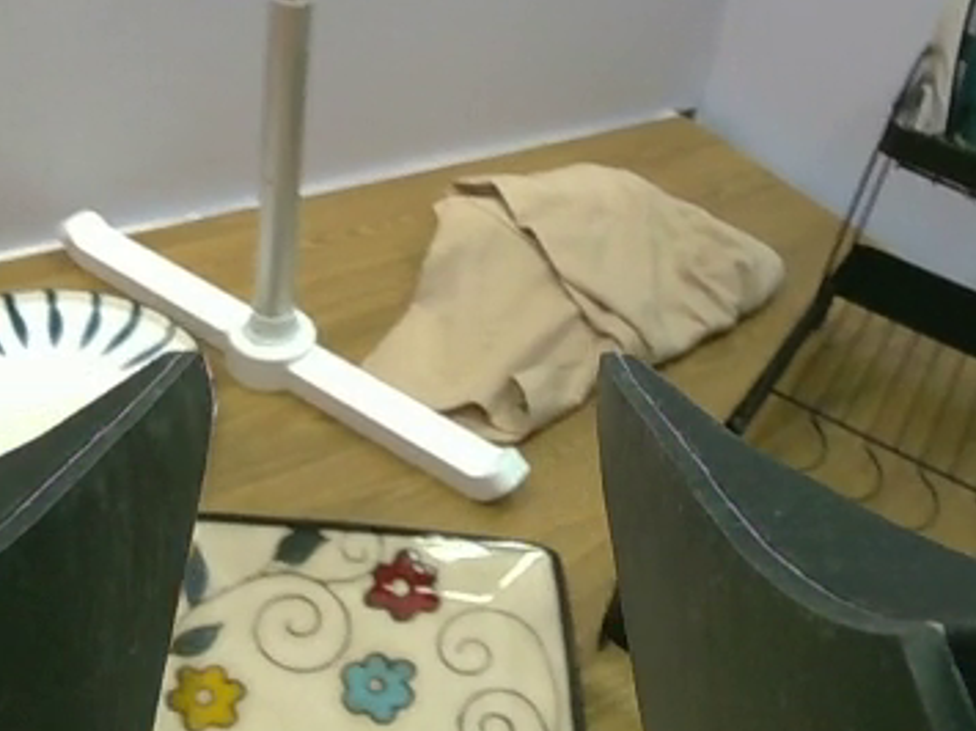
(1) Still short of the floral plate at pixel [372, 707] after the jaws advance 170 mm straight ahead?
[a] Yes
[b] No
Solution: b
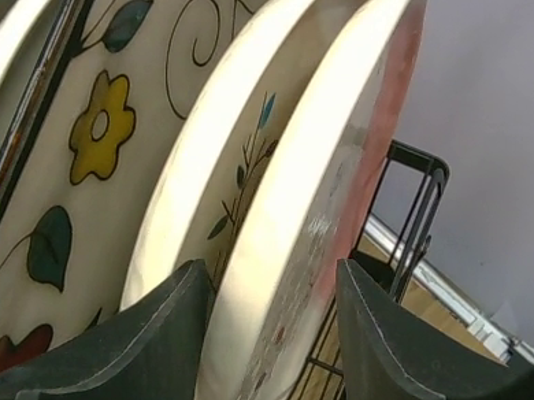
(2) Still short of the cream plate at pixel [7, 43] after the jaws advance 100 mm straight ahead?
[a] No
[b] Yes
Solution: a
